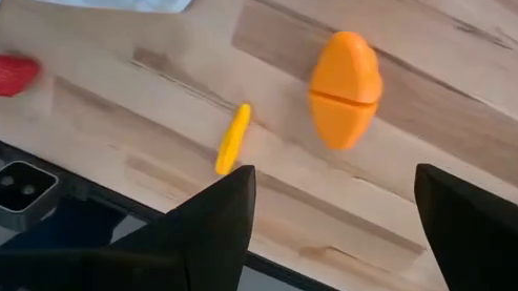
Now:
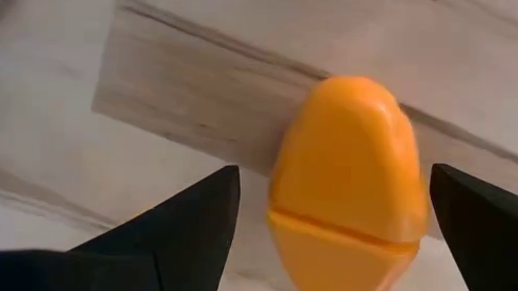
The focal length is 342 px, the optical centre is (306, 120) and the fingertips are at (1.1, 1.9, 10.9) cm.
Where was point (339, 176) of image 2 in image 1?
[340, 74]
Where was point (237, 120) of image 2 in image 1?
[297, 52]
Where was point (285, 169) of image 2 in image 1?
[317, 71]
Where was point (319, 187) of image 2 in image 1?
[331, 79]
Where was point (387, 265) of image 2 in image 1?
[357, 115]
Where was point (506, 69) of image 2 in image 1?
[433, 34]
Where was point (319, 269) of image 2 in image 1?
[329, 123]
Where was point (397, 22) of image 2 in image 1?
[376, 8]
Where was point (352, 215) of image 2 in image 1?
[345, 93]
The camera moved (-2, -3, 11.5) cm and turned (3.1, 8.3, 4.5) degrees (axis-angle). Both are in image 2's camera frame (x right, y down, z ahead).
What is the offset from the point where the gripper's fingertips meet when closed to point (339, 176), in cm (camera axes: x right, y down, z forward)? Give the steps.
Match in image 1: (340, 74)
Lens distortion: small
Corrected for the turn = (340, 74) rotated by (-3.1, -8.3, -4.5) degrees = (287, 92)
Parallax in y = 92 - 176 = -84 px
Pixels from centre = 92 - 120 = -28 px
Depth = (focal length · move down - pixels from centre · move ahead) / parallax = (342 · (-3) - (-28) · 11.5) / (-84) = (-1026 - (-322)) / (-84) = -704 / (-84) = 8.4 cm
Right of the camera = (x - centre x) · depth / focal length = (339 - 306) · 8.4 / 342 = 0.8 cm
Down from the camera = (y - centre y) · depth / focal length = (176 - 120) · 8.4 / 342 = 1.4 cm
Offset = (right, down, depth) - fingertips = (0.8, 1.4, 8.4) - (1.1, 1.9, 10.9) = (-0.3, -0.5, -2.5) cm
If I closed now, would that point be between the fingertips? maybe
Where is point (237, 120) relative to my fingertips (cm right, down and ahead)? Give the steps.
Match in image 1: (297, 52)
Lens distortion: small
Corrected for the turn = (297, 52) rotated by (-3.1, -8.3, -4.5) degrees = (243, 73)
Parallax in y = 73 - 120 = -47 px
Pixels from centre = 73 - 120 = -47 px
Depth = (focal length · move down - pixels from centre · move ahead) / parallax = (342 · (-3) - (-47) · 11.5) / (-47) = (-1026 - (-540.5)) / (-47) = -485.5 / (-47) = 10.3 cm
Right of the camera = (x - centre x) · depth / focal length = (237 - 306) · 10.3 / 342 = -2.1 cm
Down from the camera = (y - centre y) · depth / focal length = (120 - 120) · 10.3 / 342 = 0.0 cm
Offset = (right, down, depth) - fingertips = (-2.1, 0.0, 10.3) - (1.1, 1.9, 10.9) = (-3.2, -1.9, -0.6) cm
If I closed now, would that point be between the fingertips? no
